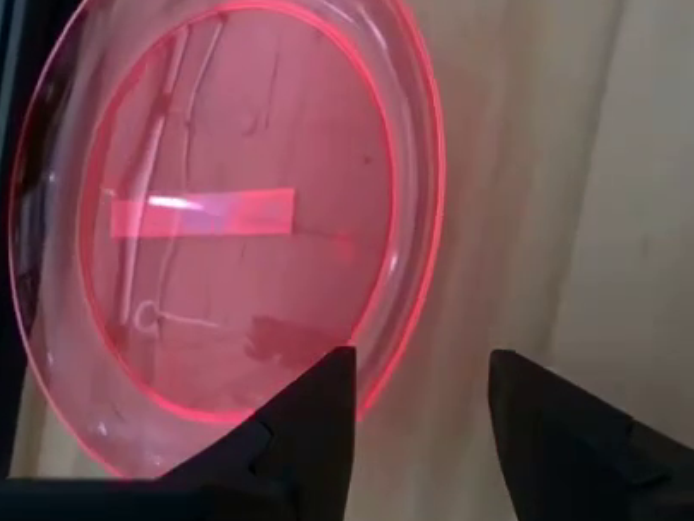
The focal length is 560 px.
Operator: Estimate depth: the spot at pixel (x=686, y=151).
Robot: The estimated depth of the spot at pixel (x=686, y=151) from the camera is 0.101 metres.
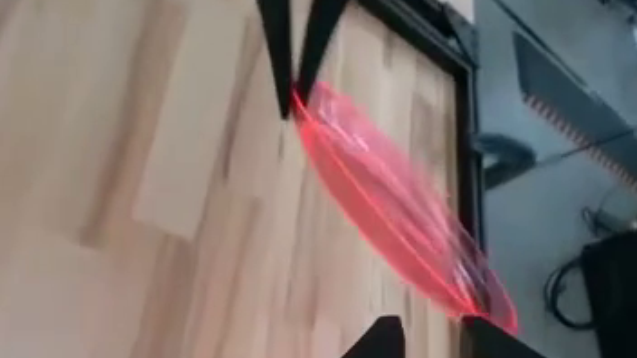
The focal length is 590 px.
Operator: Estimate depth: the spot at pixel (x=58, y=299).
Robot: The estimated depth of the spot at pixel (x=58, y=299) from the camera is 0.312 metres.
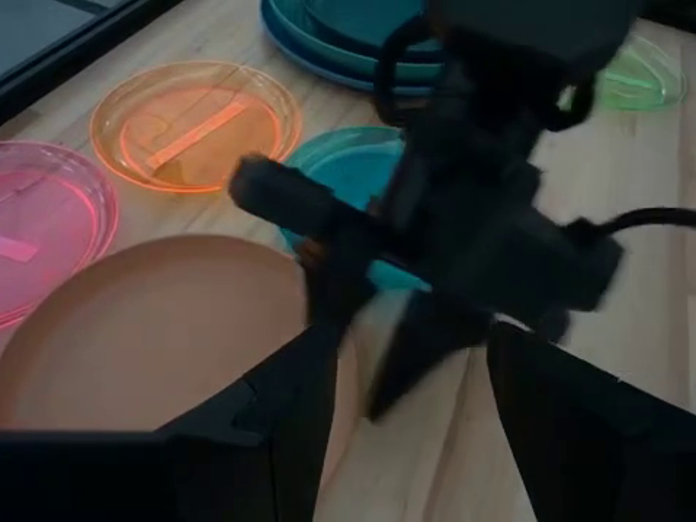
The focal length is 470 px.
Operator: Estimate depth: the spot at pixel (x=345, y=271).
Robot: The estimated depth of the spot at pixel (x=345, y=271) from the camera is 0.197 metres.
